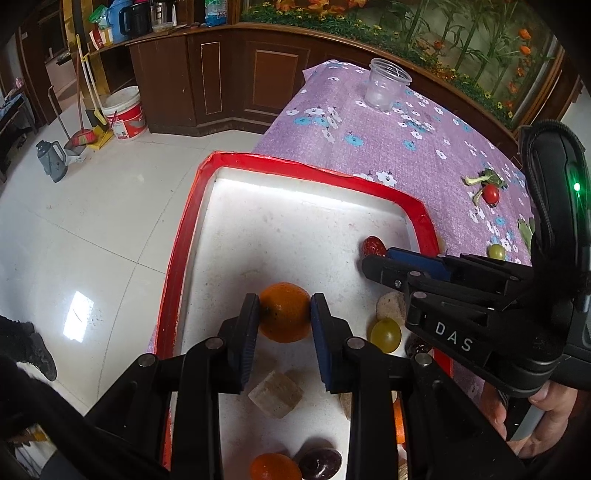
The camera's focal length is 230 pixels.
Tell me the distance between the purple flowered tablecloth @ <406, 147> and the red-rimmed white tray @ <295, 222>.
Options: 120mm | 243mm
243mm
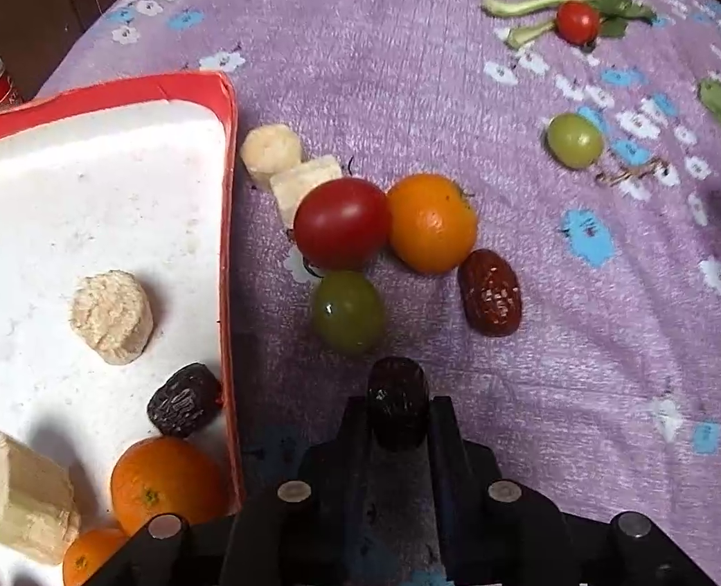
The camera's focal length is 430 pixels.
Tell me the distance between the dark dried date @ <397, 406> and the worktop @ <593, 346>.
Options: 49mm | 89mm
89mm
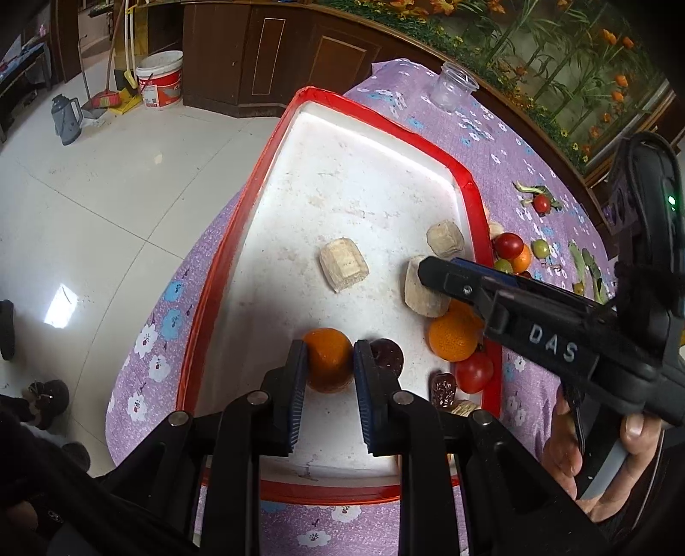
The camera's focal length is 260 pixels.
Tell me the distance between the spot at <302, 308> and the spot at <210, 421>.
Options: 168mm | 293mm | 55mm | 96mm
96mm
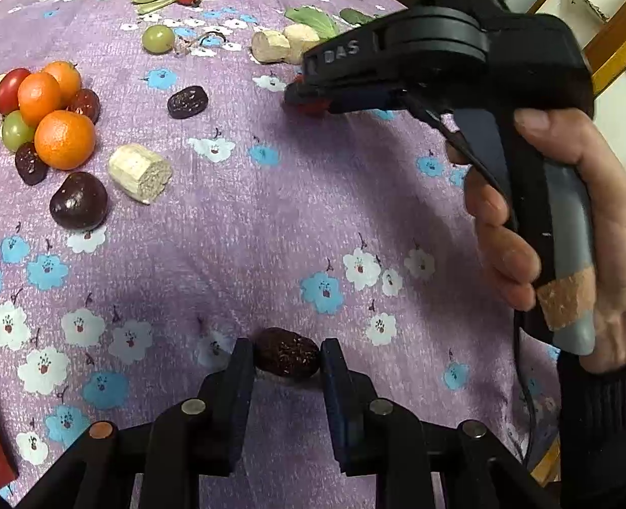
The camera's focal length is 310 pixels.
Tell me the distance between the dark red date @ <288, 353> and the spot at <181, 199>.
Options: 96mm | 190mm
96mm
